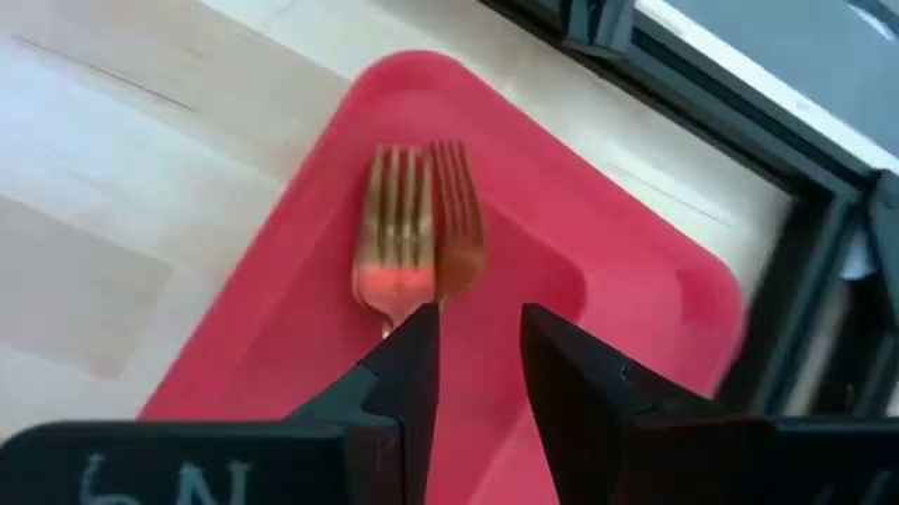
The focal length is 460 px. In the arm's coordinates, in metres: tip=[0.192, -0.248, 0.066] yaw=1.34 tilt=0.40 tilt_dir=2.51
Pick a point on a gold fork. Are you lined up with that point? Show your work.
Gold fork: at (395, 275)
Spot straight below the gripper: (443, 298)
Error right in the picture ≈ -0.020 m
Error up in the picture ≈ 0.011 m
Picture right, in the arm's axes = (cos(yaw), sin(yaw)) = (cos(1.34), sin(1.34)) = (0.229, 0.973)
Picture up, in the arm's axes = (-sin(yaw), cos(yaw)) = (-0.973, 0.229)
Move = error right · picture right + error up · picture up = -0.020 · (0.229, 0.973) + 0.011 · (-0.973, 0.229) = (-0.015, -0.017) m
New position = tip + move = (0.192, -0.248) + (-0.015, -0.017) = (0.177, -0.265) m
Length of the move = √((-0.015)² + (-0.017)²) = 0.023 m
Lined up (within 0.02 m)? 0.023 ≥ 0.02, so no
